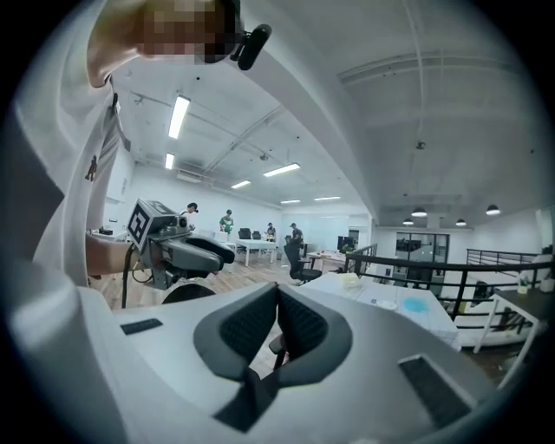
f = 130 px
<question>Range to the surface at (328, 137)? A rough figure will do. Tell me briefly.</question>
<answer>Somewhere near 117 cm.</answer>
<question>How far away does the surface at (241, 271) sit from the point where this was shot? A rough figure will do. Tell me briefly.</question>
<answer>Looks like 346 cm.</answer>
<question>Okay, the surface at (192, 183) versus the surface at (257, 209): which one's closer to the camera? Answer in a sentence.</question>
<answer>The closer one is the surface at (192, 183).</answer>
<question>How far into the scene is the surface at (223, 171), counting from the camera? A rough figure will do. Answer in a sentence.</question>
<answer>The camera is 549 cm from the surface at (223, 171).</answer>
